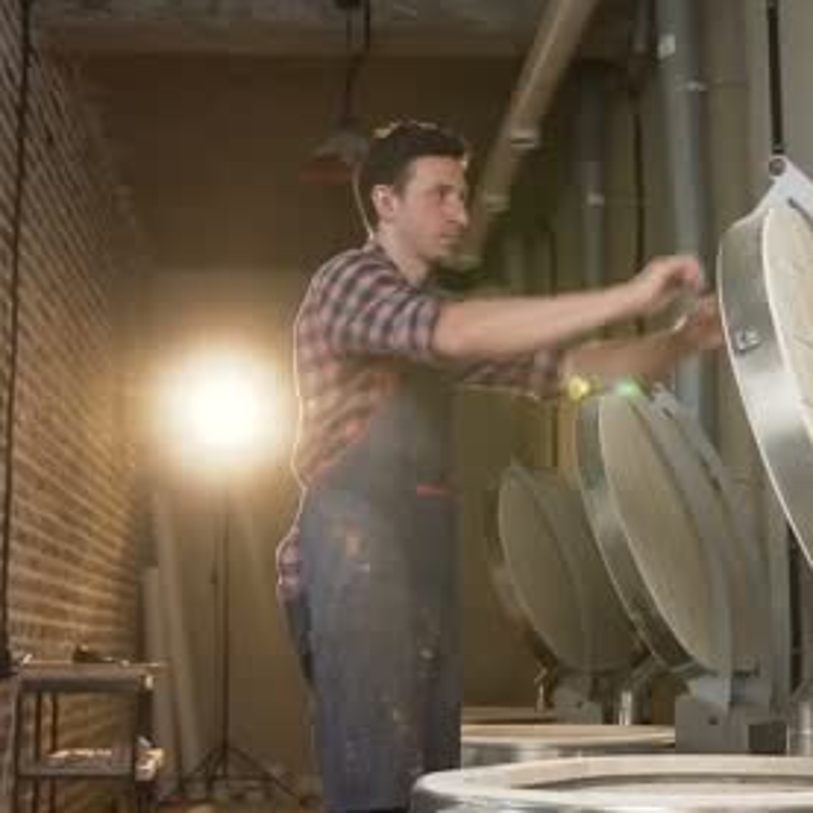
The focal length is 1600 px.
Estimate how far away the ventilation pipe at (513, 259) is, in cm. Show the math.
Edge pixels: (512, 234), (515, 292)
Real size: about 30.0 cm
Size in the image = sqrt((515 - 512)^2 + (292 - 234)^2) = 58 px
Distance = focal length * real size / size in the image = 1600 * 30.0 / 58 = 827.6 cm
